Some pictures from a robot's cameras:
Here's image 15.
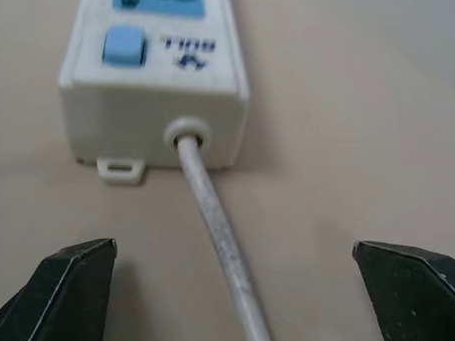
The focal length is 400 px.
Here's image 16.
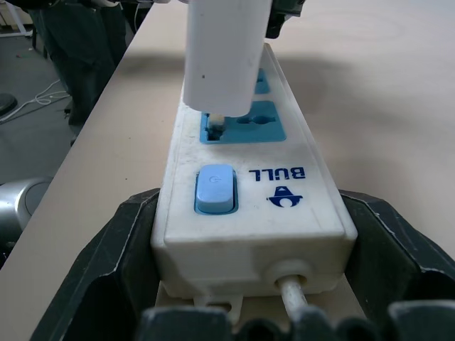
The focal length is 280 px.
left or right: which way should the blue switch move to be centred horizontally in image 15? right
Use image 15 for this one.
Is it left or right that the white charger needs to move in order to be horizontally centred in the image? right
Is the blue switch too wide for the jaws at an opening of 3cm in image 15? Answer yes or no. No
